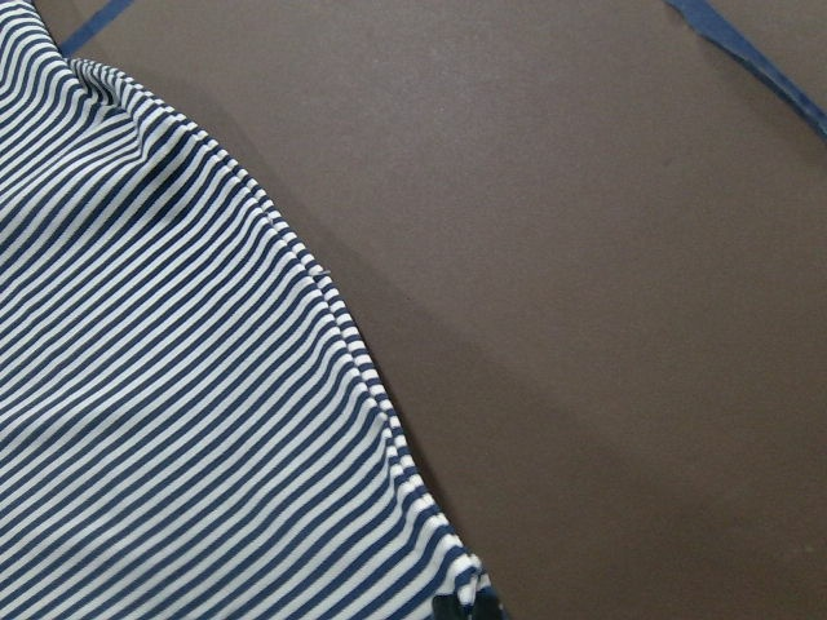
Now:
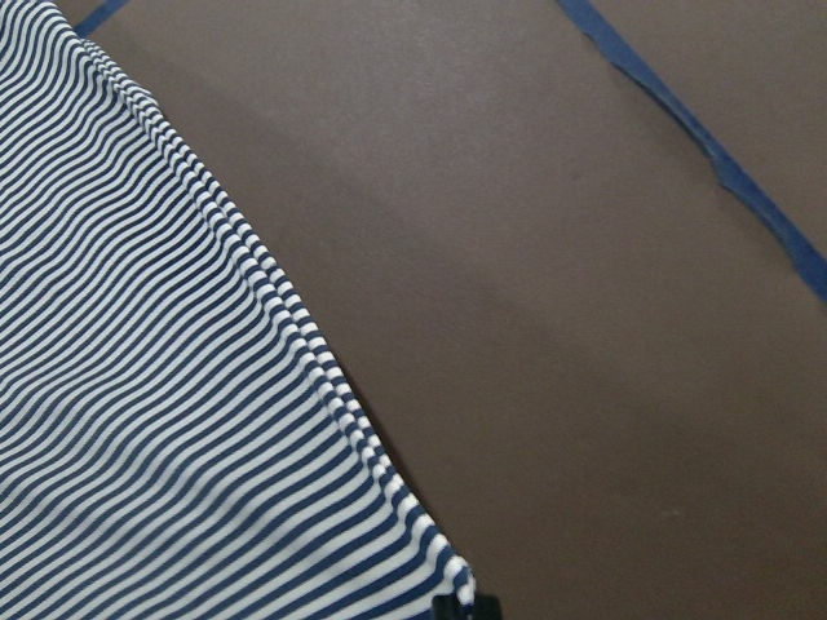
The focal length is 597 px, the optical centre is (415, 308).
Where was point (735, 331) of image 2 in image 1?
out of view
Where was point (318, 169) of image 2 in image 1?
[367, 162]
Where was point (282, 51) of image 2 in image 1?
[322, 34]
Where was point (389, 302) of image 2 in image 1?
[455, 309]
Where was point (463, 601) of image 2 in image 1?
on the gripper
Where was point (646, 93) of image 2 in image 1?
[744, 68]
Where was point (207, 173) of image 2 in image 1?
[244, 168]
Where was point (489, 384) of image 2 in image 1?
[576, 401]
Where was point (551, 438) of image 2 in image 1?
[654, 463]
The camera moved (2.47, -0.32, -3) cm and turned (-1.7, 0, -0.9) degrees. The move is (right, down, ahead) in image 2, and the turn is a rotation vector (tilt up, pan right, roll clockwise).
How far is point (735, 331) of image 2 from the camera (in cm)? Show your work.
Same point in image 1: out of view, so can't triangulate
Depth ≈ 21.0 cm
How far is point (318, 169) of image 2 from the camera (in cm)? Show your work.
Same point in image 1: (367, 162)
Lens distortion: small
With the camera's turn undone = (367, 162) rotated by (1.7, 0, 0.9) degrees = (369, 142)
Parallax in x = 369 − 318 = 51 px
Pixels from centre = 369 − 415 = -46 px
Depth = (focal length × move right − pixels from centre × move ahead) ÷ parallax = (597 × 2.47 − (-46) × (-3)) ÷ 51 = (1474.59 − 138) ÷ 51 = 1336.59 ÷ 51 = 26.2 cm
